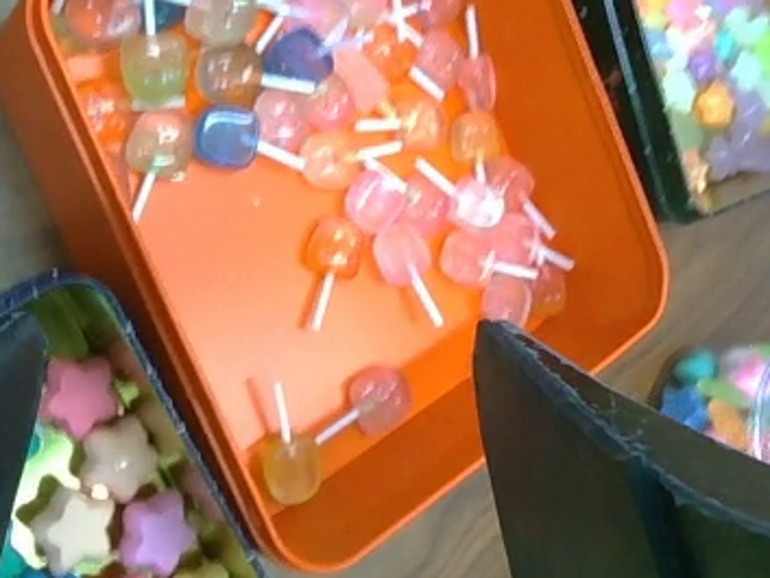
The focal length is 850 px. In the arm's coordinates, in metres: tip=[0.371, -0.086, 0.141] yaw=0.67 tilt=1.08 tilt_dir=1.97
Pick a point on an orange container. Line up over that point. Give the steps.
Orange container: pixel (210, 275)
Where the gripper would land: (124, 337)
Gap right in the image: about 0.043 m
Gap up in the image: about 0.021 m
Image right, in the arm's axes = (cos(yaw), sin(yaw)) = (cos(0.67), sin(0.67)) = (0.784, 0.621)
Image up, in the arm's axes = (-sin(yaw), cos(yaw)) = (-0.621, 0.784)
Move = gap right * image right + gap up * image up = 0.043 * (0.784, 0.621) + 0.021 * (-0.621, 0.784) = (0.021, 0.043) m
New position = tip + move = (0.371, -0.086) + (0.021, 0.043) = (0.392, -0.043) m
Distance to move = sqrt(0.021^2 + 0.043^2) = 0.048 m
Lined up already (within 0.02 m)? 0.048 >= 0.02, so no
